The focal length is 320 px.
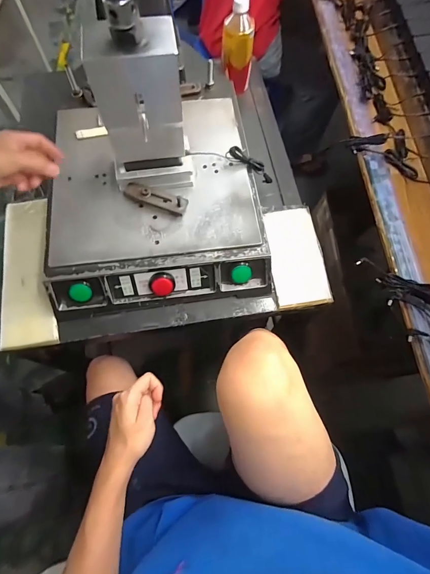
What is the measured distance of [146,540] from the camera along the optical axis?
16.70 inches

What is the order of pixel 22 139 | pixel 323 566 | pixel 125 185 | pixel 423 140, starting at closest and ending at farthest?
pixel 323 566, pixel 22 139, pixel 125 185, pixel 423 140

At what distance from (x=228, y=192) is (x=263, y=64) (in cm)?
73.1

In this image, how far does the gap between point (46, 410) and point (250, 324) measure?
29.81 inches

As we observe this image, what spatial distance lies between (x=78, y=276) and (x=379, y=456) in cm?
98.3

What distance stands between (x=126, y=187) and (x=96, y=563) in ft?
1.711

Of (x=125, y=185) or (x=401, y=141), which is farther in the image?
(x=401, y=141)

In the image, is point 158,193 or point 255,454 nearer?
point 255,454

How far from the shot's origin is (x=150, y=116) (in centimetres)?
44.5

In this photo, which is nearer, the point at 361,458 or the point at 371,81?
the point at 371,81

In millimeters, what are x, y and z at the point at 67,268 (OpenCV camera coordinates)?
(-241, -30, 520)

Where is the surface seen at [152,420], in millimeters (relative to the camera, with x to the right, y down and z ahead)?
(-88, 186, 448)

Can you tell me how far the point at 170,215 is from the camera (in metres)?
0.554

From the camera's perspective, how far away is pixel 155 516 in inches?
18.13

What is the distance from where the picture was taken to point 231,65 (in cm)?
70.7

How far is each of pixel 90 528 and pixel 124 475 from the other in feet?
0.204

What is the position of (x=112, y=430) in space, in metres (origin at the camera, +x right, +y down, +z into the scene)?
(-0.138, 0.192, 0.431)

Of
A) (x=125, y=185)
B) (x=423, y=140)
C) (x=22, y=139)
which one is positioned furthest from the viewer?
(x=423, y=140)

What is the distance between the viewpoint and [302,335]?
1070mm

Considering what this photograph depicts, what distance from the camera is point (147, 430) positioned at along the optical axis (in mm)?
440

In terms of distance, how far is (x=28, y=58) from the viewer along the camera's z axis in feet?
5.596

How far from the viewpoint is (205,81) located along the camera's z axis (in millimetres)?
675

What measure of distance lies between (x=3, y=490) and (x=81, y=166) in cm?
61.4
